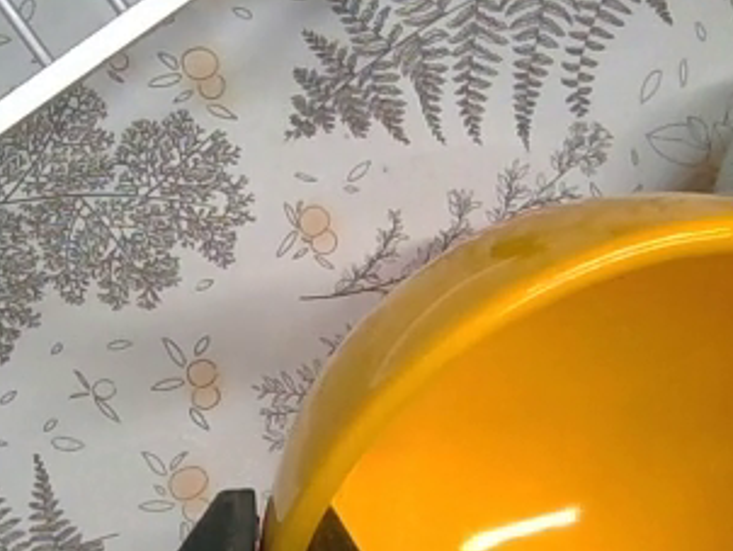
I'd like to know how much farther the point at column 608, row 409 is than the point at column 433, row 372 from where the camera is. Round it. 7 cm
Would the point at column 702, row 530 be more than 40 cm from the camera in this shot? No
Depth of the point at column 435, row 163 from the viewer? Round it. 32 cm
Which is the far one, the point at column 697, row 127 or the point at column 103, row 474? The point at column 697, row 127
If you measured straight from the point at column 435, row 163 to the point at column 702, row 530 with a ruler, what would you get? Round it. 18 cm
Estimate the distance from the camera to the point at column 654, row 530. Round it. 18 cm
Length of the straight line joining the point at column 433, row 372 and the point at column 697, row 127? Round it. 28 cm
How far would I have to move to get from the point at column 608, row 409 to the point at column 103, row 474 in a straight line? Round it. 18 cm
